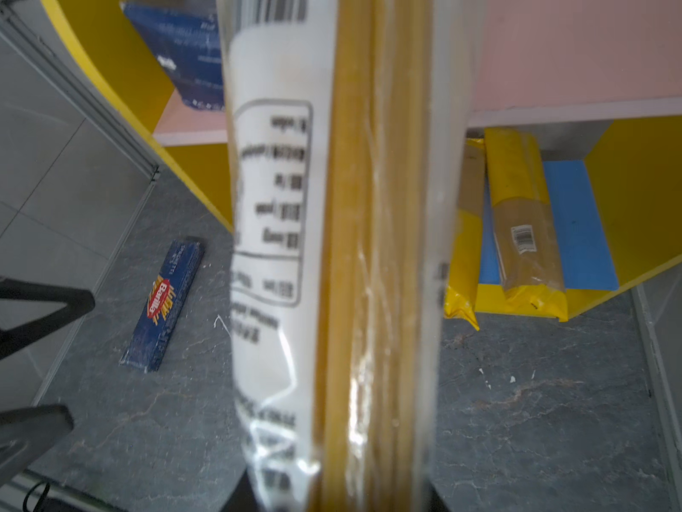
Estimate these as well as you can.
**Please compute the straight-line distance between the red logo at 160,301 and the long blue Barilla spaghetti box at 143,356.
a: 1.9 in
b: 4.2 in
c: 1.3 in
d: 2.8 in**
b

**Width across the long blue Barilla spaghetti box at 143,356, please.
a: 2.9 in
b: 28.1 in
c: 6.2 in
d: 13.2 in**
a

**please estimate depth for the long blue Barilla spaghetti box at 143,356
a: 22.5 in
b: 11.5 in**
a

